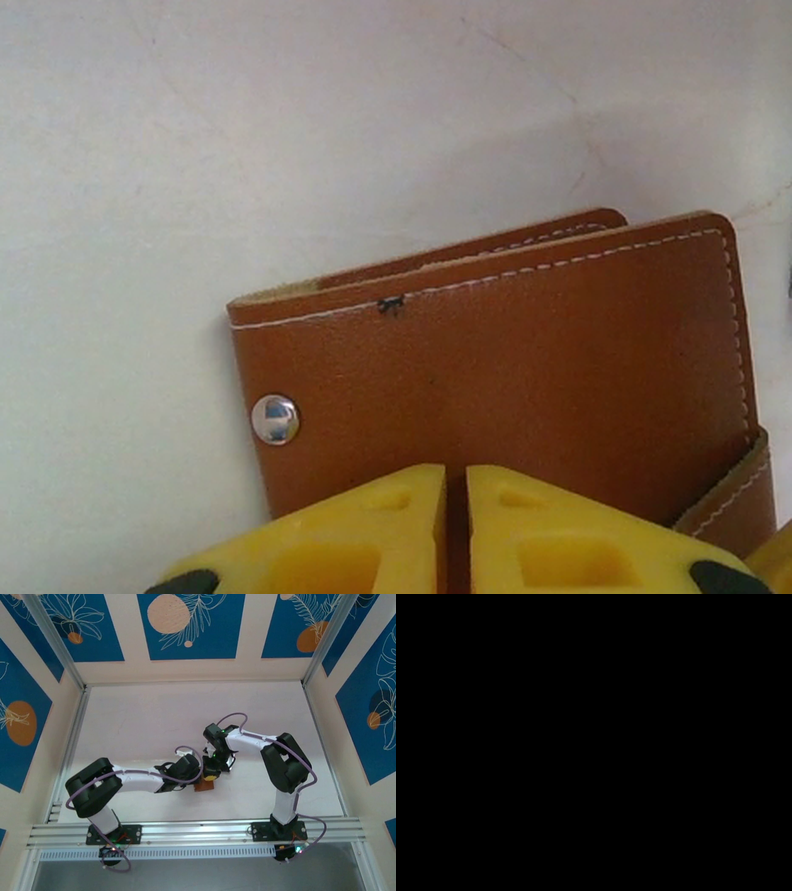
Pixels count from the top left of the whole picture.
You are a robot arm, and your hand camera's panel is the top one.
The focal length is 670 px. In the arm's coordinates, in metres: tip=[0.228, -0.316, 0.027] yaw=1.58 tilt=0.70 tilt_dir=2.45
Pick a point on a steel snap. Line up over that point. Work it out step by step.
Steel snap: at (274, 420)
Going straight down, the gripper lands at: (414, 475)
Gap right in the image: about -0.025 m
Gap up in the image: about 0.012 m
Image right, in the arm's axes = (cos(yaw), sin(yaw)) = (cos(1.58), sin(1.58)) = (-0.009, 1.000)
Image up, in the arm's axes = (-sin(yaw), cos(yaw)) = (-1.000, -0.009)
Move = gap right * image right + gap up * image up = -0.025 * (-0.009, 1.000) + 0.012 * (-1.000, -0.009) = (-0.012, -0.025) m
Target = tip + move = (0.228, -0.316) + (-0.012, -0.025) = (0.216, -0.341) m
Length of the move = sqrt((-0.012)^2 + (-0.025)^2) = 0.028 m
Lined up before moving (within 0.02 m)? 0.028 >= 0.02, so no
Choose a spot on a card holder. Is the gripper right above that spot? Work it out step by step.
Card holder: at (510, 352)
Going straight down, the gripper lands at: (414, 475)
Gap right in the image: about 0.007 m
Gap up in the image: about 0.020 m
Image right, in the arm's axes = (cos(yaw), sin(yaw)) = (cos(1.58), sin(1.58)) = (-0.009, 1.000)
Image up, in the arm's axes = (-sin(yaw), cos(yaw)) = (-1.000, -0.009)
Move = gap right * image right + gap up * image up = 0.007 * (-0.009, 1.000) + 0.020 * (-1.000, -0.009) = (-0.020, 0.007) m
Target = tip + move = (0.228, -0.316) + (-0.020, 0.007) = (0.208, -0.309) m
Length of the move = sqrt((-0.020)^2 + 0.007^2) = 0.021 m
Lined up (within 0.02 m)? 0.021 >= 0.02, so no
